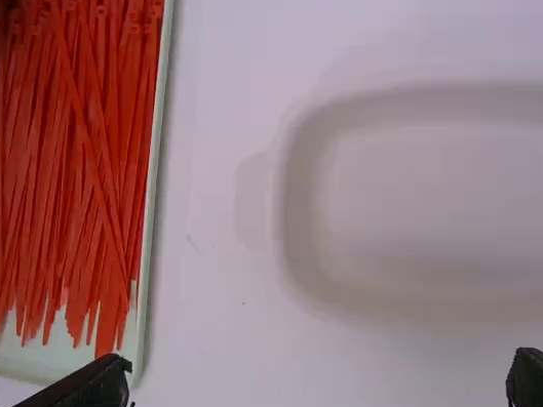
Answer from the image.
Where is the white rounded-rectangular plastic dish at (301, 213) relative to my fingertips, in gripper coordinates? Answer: 1.2 centimeters left; 3.5 centimeters down; 17.3 centimeters forward
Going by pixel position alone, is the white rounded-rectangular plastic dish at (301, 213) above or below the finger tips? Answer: above
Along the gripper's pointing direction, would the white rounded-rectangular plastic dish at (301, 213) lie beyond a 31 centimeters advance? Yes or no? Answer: no
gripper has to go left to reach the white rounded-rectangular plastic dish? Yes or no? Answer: yes
